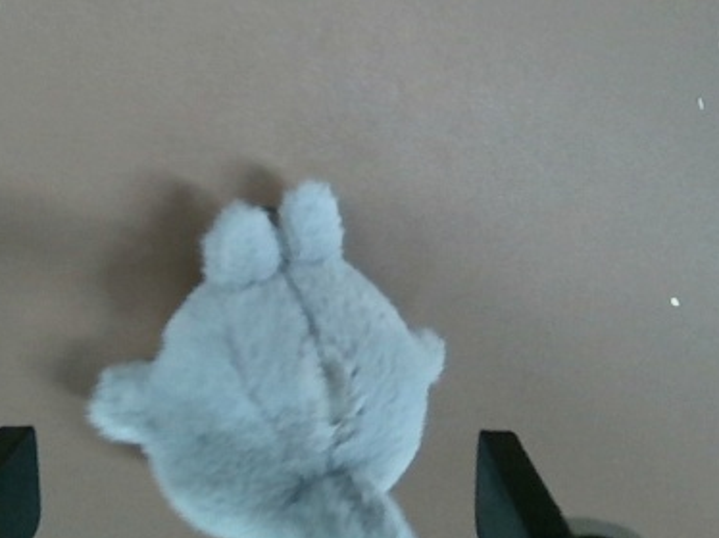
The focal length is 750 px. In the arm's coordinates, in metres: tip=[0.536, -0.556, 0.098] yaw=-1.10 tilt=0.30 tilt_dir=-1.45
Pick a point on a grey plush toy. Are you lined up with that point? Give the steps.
Grey plush toy: at (273, 414)
Spot straight below the gripper: (223, 390)
Offset right in the picture ≈ 0.012 m
Offset up in the picture ≈ -0.005 m
Picture right, in the arm's axes = (cos(yaw), sin(yaw)) = (cos(-1.10), sin(-1.10)) = (0.454, -0.891)
Picture up, in the arm's axes = (-sin(yaw), cos(yaw)) = (0.891, 0.454)
Move = offset right · picture right + offset up · picture up = 0.012 · (0.454, -0.891) + (-0.005) · (0.891, 0.454) = (0.001, -0.013) m
Goal = tip + move = (0.536, -0.556) + (0.001, -0.013) = (0.537, -0.569) m
Distance to move = √(0.001² + (-0.013)²) = 0.013 m
Lined up (within 0.02 m)? 0.013 < 0.02, so yes
